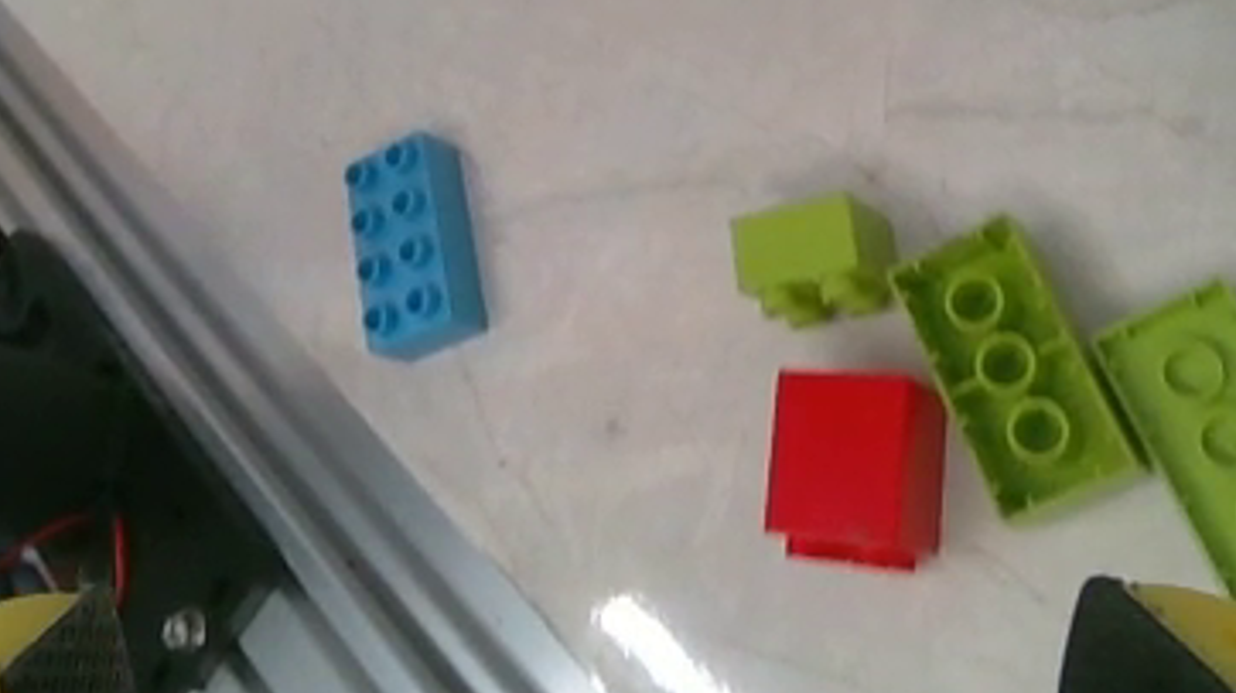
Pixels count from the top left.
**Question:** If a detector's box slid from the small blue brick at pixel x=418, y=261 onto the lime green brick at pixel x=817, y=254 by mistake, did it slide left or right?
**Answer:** Right.

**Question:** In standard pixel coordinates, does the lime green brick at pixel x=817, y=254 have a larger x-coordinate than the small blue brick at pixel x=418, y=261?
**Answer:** Yes.

